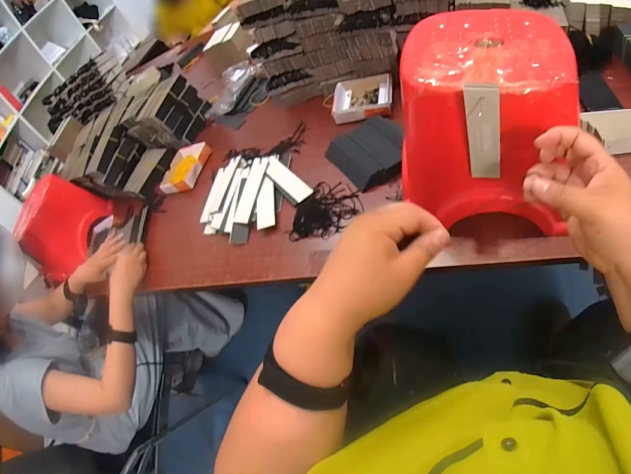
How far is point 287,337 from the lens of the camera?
0.952 ft

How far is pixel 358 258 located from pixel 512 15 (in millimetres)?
386

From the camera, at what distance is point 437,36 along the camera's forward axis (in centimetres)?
39.2

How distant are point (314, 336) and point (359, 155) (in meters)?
0.393

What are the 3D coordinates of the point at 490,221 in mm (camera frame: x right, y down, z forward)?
(234, -24, 460)

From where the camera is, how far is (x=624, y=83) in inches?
19.69

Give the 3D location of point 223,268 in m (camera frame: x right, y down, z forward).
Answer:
(-0.161, 0.051, 0.626)

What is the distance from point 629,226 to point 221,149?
794 mm

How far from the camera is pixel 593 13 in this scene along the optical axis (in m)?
0.521

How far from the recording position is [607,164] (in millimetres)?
217

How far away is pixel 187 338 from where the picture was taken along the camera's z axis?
112.2cm

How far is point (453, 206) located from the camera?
1.471 ft

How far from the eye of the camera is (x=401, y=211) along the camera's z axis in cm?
28.5

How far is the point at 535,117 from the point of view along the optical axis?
0.303 m

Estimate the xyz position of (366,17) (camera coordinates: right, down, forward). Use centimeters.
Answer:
(6.5, -39.9, 58.4)

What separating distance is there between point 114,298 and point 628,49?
1.128 metres

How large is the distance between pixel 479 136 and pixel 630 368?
10.25 inches
